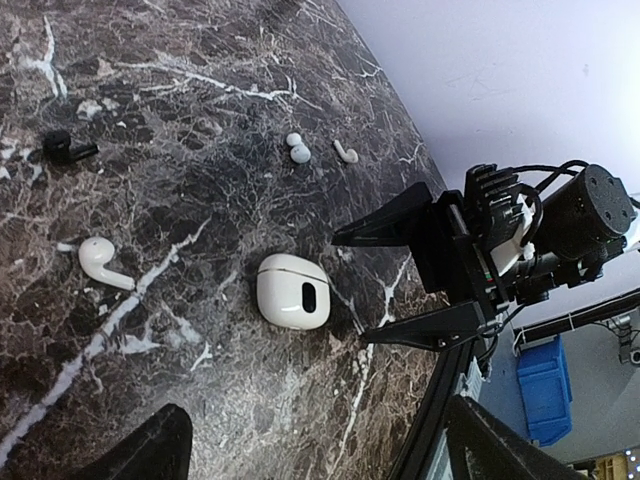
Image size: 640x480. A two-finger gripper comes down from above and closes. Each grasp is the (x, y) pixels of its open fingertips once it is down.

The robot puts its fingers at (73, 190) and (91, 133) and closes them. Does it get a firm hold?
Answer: No

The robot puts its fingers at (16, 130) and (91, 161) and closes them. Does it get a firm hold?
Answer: No

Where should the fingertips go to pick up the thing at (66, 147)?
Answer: [[47, 178], [74, 124]]

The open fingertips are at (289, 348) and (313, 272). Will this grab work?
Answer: Yes

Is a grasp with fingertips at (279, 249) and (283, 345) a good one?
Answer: Yes

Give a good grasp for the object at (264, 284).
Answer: [[286, 348], [292, 252]]

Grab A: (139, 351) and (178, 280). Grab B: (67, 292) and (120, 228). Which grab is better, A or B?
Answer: B

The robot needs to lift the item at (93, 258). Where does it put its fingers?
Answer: [[45, 301], [142, 225]]

